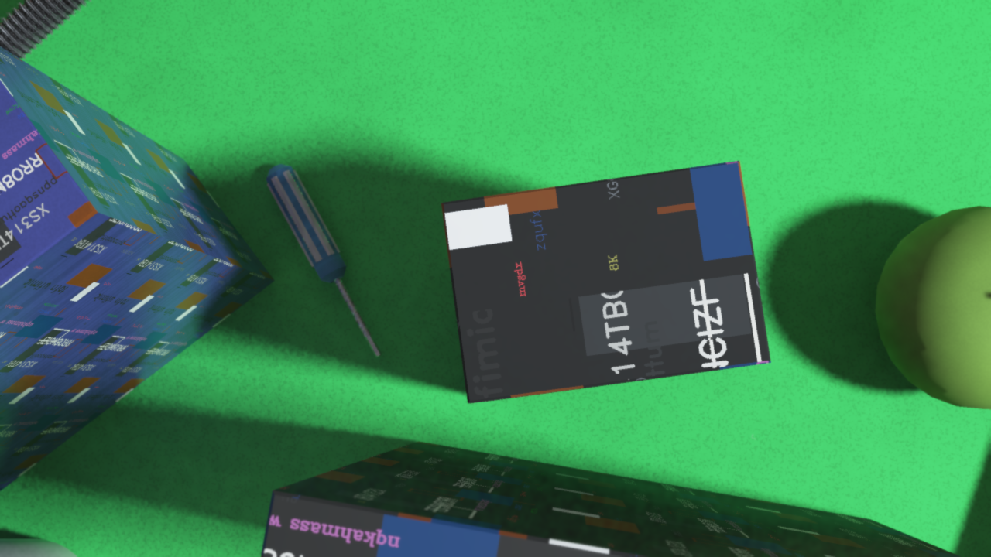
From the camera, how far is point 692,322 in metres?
0.39

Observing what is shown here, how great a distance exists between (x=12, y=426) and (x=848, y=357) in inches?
13.62

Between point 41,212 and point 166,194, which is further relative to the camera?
point 166,194

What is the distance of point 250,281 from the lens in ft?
1.76

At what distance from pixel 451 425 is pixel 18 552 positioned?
184 millimetres

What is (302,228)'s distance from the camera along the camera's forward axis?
1.822 feet

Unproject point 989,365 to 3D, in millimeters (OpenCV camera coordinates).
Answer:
(187, 33, 480)

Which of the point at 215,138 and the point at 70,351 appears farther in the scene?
the point at 215,138

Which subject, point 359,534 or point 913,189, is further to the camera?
point 913,189

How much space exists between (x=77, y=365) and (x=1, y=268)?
0.13m

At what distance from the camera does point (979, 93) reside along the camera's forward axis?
21.99 inches

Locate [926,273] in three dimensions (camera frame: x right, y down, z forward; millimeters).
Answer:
(167, -2, 490)

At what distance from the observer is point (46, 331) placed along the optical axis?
16.25 inches

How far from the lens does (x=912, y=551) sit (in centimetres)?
40.5

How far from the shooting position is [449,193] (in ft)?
1.86

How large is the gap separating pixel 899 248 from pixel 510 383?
0.20 metres

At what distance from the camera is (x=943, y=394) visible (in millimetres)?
502

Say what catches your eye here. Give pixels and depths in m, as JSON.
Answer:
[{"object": "screwdriver", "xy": [313, 236], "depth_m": 0.555}]
